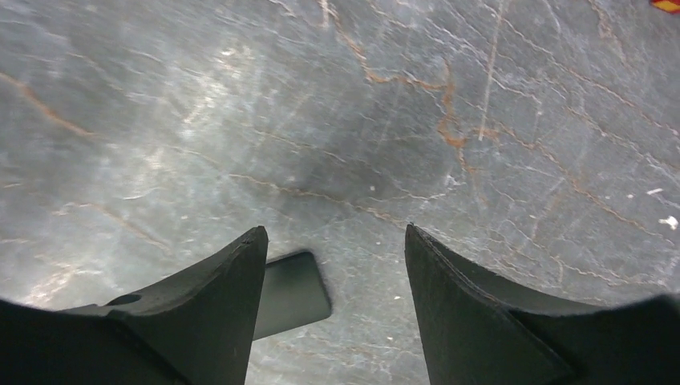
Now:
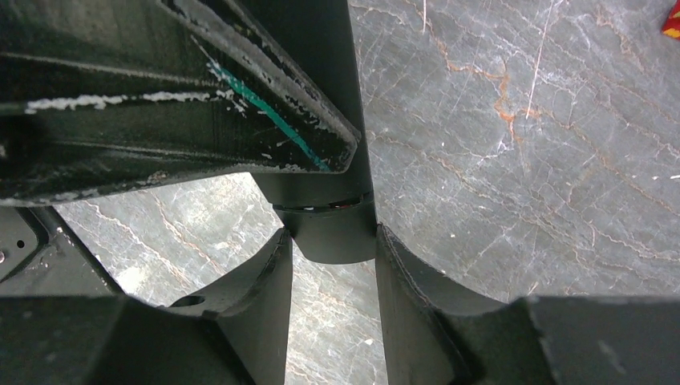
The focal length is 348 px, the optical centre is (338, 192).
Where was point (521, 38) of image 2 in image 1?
[468, 26]
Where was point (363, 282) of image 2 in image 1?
[294, 366]
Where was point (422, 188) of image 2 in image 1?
[352, 248]
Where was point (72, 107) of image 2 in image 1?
moved
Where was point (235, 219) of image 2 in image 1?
hidden
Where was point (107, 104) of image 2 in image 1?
moved
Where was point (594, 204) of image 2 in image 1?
[562, 236]
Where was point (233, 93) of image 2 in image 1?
moved
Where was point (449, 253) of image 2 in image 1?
[394, 317]
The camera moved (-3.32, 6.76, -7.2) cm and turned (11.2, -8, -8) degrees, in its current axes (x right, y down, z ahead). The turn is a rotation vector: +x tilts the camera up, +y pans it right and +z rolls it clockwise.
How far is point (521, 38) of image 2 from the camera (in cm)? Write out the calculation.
In image 1: (468, 26)
Lens distortion: small
Corrected for the turn = (468, 26) rotated by (-11.2, 8, 8) degrees = (533, 118)
Disparity in y = 118 - 38 = 80 px
Pixels from centre = 118 - 192 = -74 px
Depth = (focal length * move down - pixels from centre * move ahead) / disparity = (348 * 6.76 - (-74) * (-7.2)) / 80 = (2352.48 - 532.8) / 80 = 1819.68 / 80 = 22.7 cm
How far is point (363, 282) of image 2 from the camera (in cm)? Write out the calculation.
In image 1: (294, 366)
Lens distortion: small
Corrected for the turn = (294, 366) rotated by (-11.2, 8, 8) degrees = (309, 452)
Disparity in y = 452 - 282 = 170 px
Pixels from centre = 452 - 192 = 260 px
Depth = (focal length * move down - pixels from centre * move ahead) / disparity = (348 * 6.76 - 260 * (-7.2)) / 170 = (2352.48 - (-1872)) / 170 = 4224.48 / 170 = 24.8 cm
